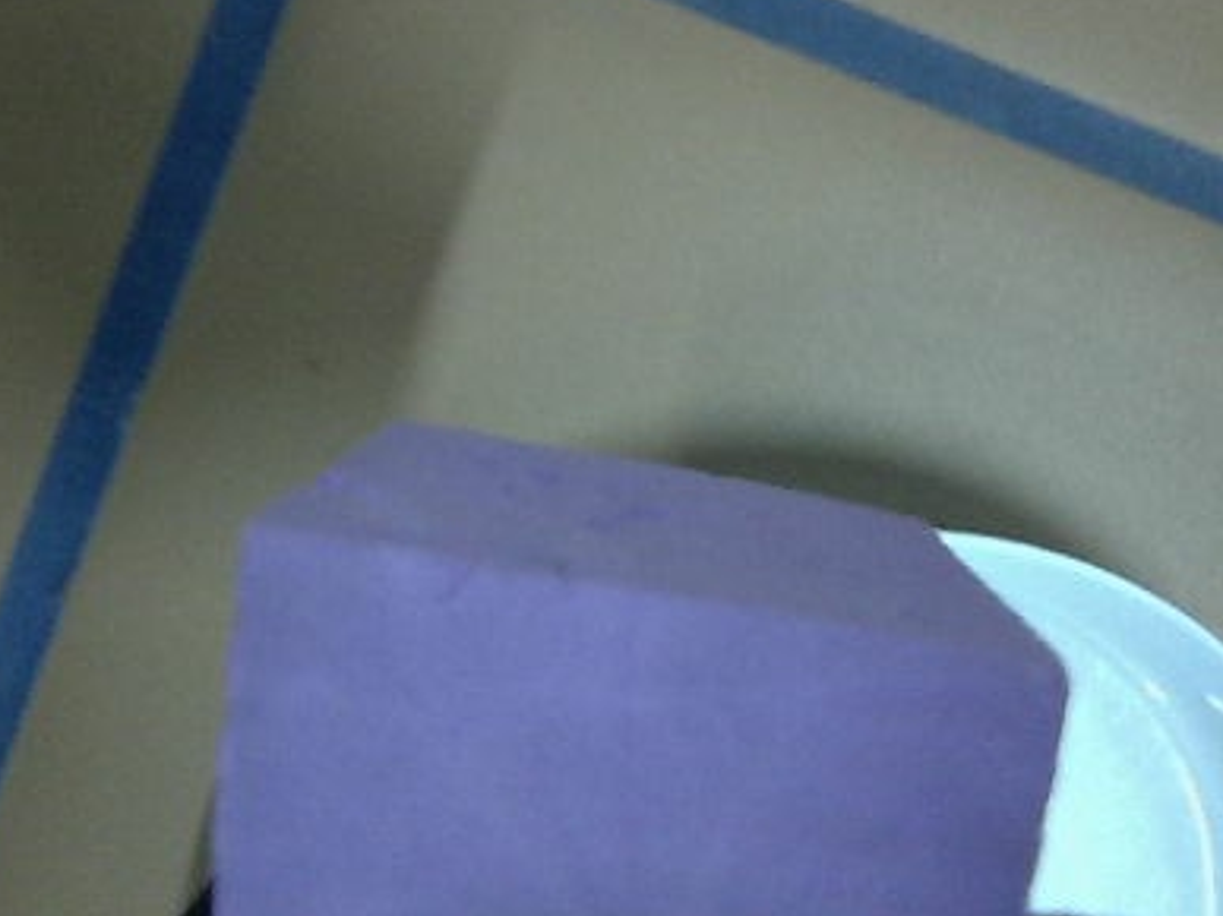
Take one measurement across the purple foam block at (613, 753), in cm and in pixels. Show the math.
Actual span ≈ 6.4 cm
Edges: (224, 746), (1055, 763)
Span in pixels = √((1055 - 224)² + (763 - 746)²) = 831 px
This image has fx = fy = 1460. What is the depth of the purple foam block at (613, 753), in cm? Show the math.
Depth = focal length · actual span / span in pixels = 1460 · 6.4 / 831 = 11.2 cm
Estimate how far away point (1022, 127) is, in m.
0.235
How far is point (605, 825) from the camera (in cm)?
11.4
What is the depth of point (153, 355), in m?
0.230
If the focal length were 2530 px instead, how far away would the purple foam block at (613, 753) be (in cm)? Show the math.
Depth = focal length · actual span / span in pixels = 2530 · 6.4 / 831 = 19.5 cm
